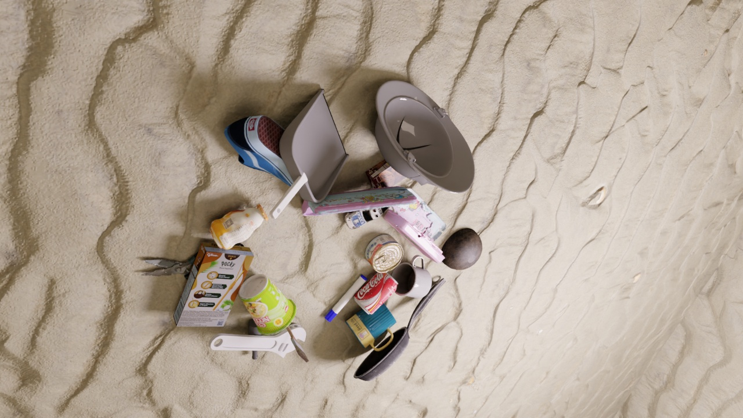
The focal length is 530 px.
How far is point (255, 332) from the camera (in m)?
1.219
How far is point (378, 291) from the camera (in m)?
1.285
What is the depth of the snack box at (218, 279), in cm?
108.1
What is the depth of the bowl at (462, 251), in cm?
141.7
